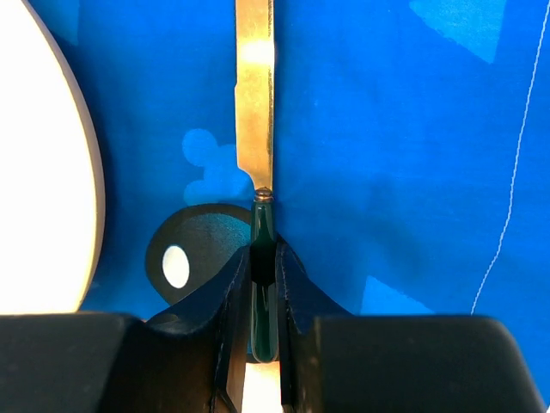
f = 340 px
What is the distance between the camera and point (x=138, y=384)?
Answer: 3.7 cm
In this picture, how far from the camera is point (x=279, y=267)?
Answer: 11.5 cm
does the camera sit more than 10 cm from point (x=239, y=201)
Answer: yes
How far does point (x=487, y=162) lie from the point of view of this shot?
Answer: 12.4 cm
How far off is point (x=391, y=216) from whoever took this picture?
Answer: 13.5 cm
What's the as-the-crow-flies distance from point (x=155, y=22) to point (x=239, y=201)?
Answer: 7.5 cm
